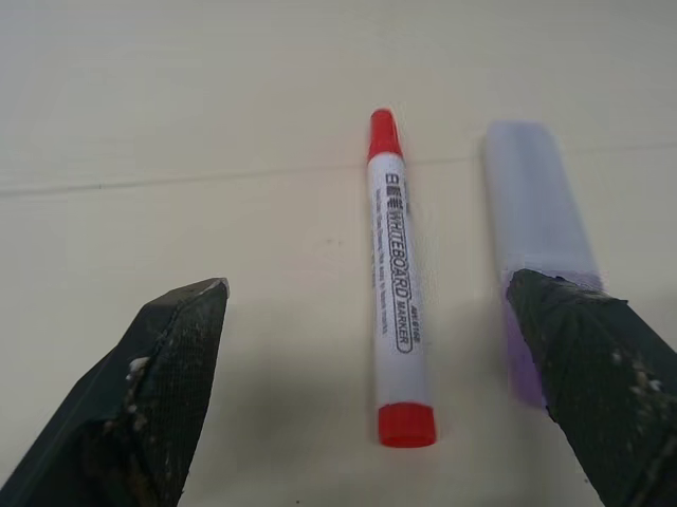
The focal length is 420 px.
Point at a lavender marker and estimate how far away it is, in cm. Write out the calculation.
Position in the image: (533, 228)
Edges: (495, 268), (592, 255)
Span in the image = √((592 − 495)² + (268 − 255)²) = 98 px
Actual span ≈ 3.1 cm
Depth = focal length × actual span / span in the image = 420 × 3.1 / 98 = 13.3 cm
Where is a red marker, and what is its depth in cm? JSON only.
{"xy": [398, 277], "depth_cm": 12.7}
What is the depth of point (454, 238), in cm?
15.5
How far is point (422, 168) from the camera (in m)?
0.178
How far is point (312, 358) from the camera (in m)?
0.123
